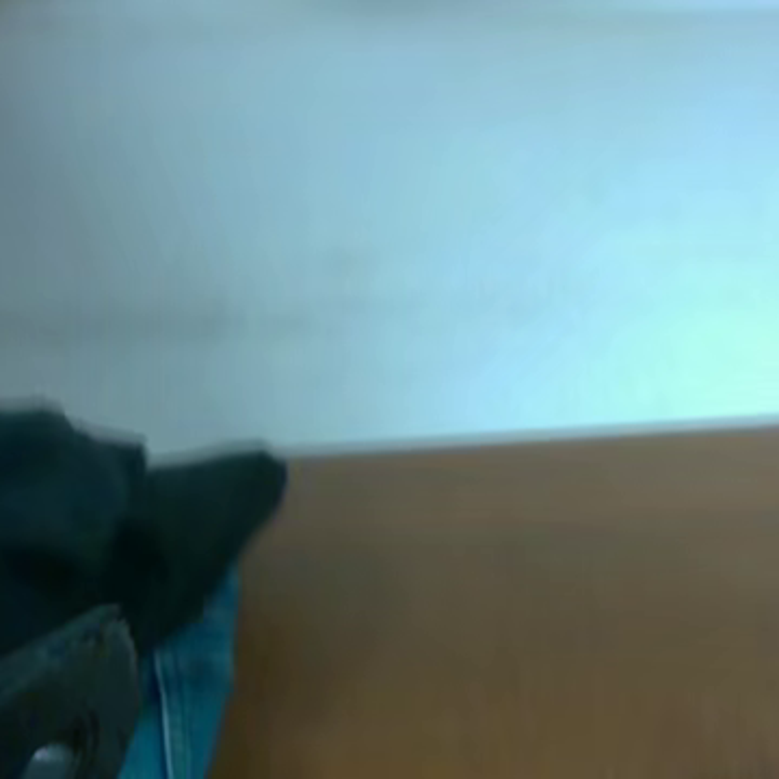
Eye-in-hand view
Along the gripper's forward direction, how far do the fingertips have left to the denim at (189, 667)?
18.5 centimeters

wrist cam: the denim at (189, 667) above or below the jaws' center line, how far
Down: 21.0 centimeters

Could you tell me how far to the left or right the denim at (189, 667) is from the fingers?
Left: 14.8 centimeters

